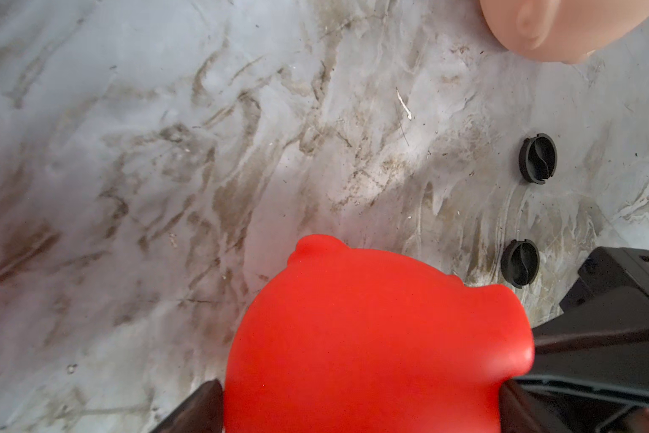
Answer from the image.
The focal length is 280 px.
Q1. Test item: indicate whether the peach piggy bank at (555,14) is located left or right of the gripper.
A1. Right!

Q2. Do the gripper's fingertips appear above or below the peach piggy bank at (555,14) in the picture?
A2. Below.

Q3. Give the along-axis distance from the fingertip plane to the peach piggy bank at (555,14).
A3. Roughly 10.7 cm.

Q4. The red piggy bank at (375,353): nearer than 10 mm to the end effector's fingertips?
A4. No

